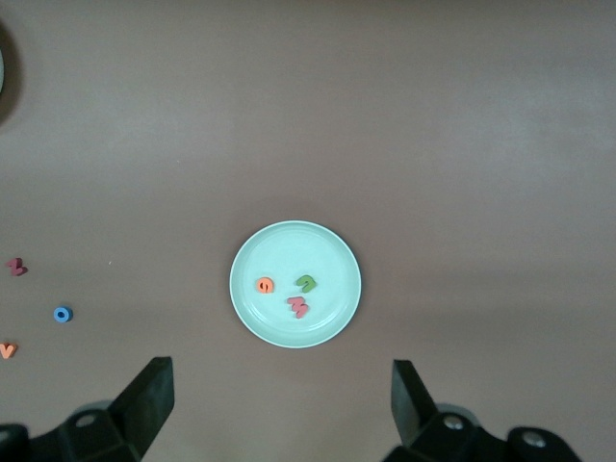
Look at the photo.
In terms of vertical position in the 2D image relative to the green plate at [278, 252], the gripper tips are further down.
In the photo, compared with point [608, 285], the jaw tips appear lower.
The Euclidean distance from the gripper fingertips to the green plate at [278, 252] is 414 millimetres.
